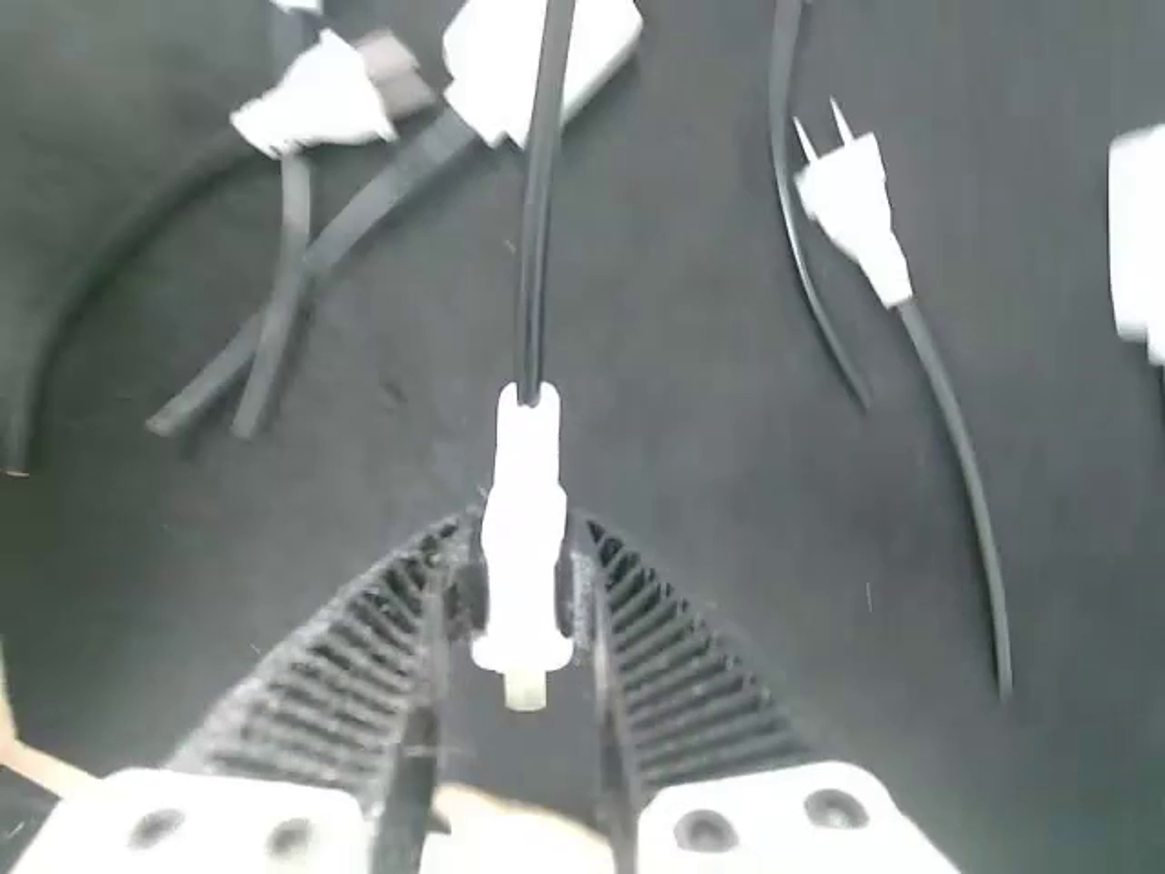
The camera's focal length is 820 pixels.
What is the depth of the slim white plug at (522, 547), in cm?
12.0
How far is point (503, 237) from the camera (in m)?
0.257
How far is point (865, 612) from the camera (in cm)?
26.3
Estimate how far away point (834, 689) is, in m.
0.262
